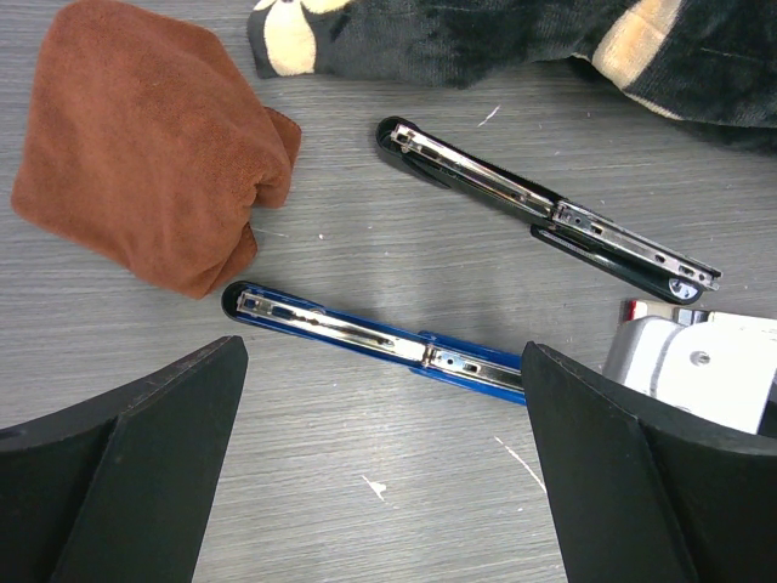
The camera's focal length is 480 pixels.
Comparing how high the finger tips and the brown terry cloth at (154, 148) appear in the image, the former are lower.
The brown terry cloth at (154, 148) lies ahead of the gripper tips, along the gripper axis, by 14.1 centimetres.
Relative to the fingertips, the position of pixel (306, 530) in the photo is lower.
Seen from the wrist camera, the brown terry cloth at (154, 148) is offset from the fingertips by 12.5 centimetres left.
